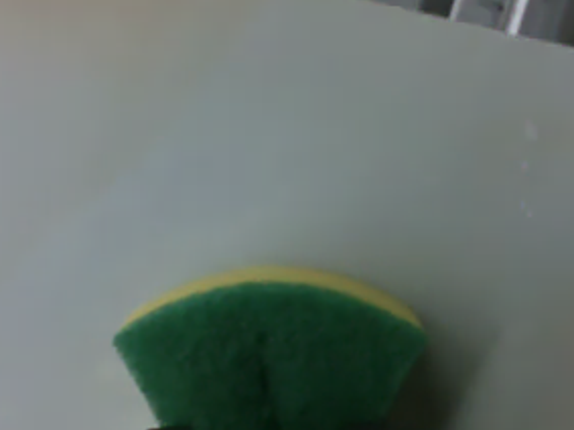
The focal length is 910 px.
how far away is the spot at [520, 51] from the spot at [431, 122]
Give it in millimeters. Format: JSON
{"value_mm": 33}
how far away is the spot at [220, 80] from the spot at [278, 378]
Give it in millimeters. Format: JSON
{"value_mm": 112}
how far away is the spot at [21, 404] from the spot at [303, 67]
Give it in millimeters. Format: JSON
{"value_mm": 127}
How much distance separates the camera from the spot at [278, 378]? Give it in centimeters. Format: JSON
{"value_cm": 17.7}
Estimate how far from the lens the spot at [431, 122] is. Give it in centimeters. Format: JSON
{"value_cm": 26.3}
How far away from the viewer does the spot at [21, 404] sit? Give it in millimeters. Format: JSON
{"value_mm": 268}
